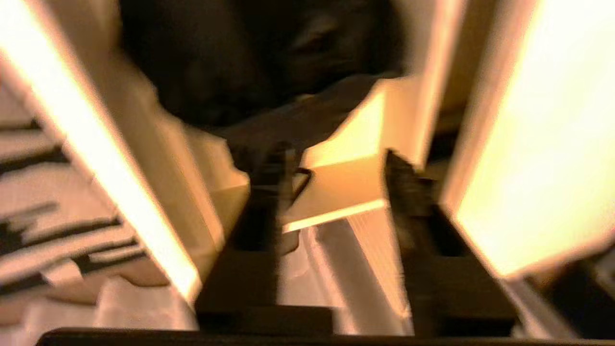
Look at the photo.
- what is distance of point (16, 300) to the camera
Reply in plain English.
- 63.9cm or so.
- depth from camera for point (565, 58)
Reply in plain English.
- 18.1cm, roughly.
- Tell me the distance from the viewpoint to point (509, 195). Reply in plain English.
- Close to 25.4cm.
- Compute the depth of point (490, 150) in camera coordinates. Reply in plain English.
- Maybe 20.8cm.
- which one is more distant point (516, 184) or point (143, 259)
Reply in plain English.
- That's point (143, 259).
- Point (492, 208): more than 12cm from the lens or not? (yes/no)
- yes
